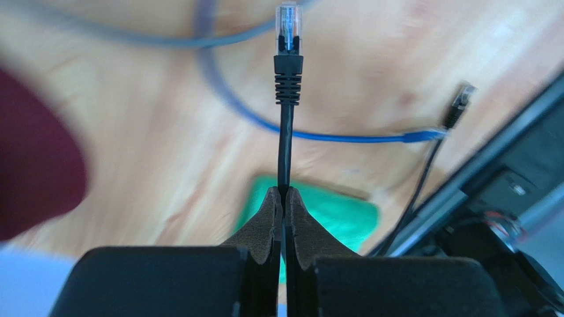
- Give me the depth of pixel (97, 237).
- 32.0 centimeters
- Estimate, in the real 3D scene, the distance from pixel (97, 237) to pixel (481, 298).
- 38.0 centimeters
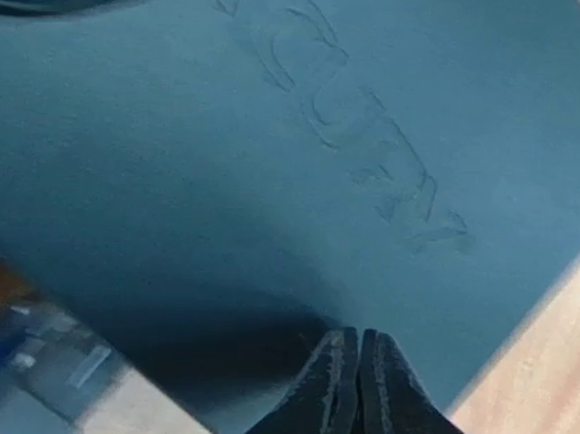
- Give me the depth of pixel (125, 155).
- 12.6 centimeters
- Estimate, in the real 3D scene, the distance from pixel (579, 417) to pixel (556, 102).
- 10.5 centimeters
